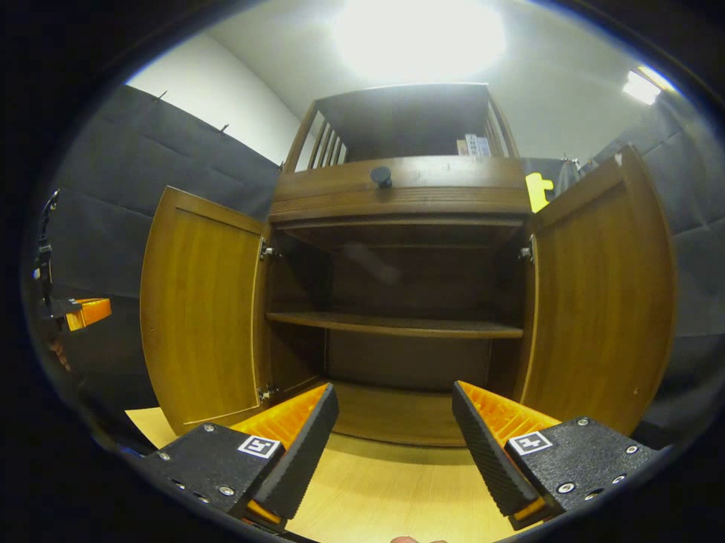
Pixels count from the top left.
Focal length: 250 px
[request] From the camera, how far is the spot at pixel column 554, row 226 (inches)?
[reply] 9.9 inches
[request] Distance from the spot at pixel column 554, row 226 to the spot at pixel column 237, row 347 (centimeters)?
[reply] 61.2 centimeters
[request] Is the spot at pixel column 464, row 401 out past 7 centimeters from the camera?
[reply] yes
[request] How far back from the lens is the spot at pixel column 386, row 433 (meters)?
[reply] 0.432 meters
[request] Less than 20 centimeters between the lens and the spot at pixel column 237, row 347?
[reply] no
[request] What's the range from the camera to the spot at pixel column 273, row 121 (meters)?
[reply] 1.530 meters
